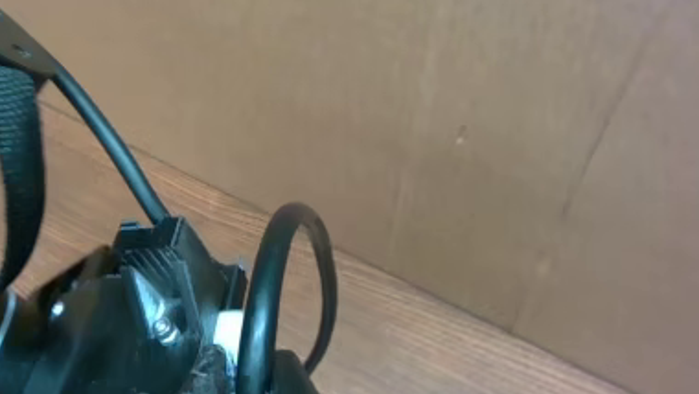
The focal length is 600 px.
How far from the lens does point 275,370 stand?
8.4 cm

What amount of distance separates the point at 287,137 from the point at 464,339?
0.28 metres

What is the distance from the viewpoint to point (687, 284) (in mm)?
522

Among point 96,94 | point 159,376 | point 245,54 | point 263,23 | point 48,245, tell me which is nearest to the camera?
point 159,376

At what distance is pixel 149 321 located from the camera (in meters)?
0.15

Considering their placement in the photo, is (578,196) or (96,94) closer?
(578,196)

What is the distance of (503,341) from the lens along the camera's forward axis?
2.169 ft

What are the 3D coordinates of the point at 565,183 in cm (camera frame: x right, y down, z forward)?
(17.3, -1.2, 51.5)

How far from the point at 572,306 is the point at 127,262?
1.694 feet

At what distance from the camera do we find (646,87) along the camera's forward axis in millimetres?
432

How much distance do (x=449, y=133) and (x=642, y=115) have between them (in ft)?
0.49

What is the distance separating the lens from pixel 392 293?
691 mm

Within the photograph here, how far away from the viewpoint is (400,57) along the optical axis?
0.51 m

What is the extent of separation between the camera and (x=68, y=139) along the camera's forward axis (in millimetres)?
839

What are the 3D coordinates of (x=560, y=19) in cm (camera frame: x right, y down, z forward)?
(14.3, -12.3, 42.8)

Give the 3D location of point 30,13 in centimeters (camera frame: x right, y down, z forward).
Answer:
(-44.0, -25.2, 75.6)

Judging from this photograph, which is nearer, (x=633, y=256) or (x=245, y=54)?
(x=633, y=256)

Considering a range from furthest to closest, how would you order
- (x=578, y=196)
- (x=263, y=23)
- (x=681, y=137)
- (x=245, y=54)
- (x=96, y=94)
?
(x=96, y=94) → (x=245, y=54) → (x=263, y=23) → (x=578, y=196) → (x=681, y=137)

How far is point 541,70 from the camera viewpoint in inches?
18.11

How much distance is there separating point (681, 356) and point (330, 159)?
361 millimetres

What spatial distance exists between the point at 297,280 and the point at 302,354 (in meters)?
0.09

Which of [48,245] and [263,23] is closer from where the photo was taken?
[263,23]

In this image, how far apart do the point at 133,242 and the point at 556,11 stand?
355 mm
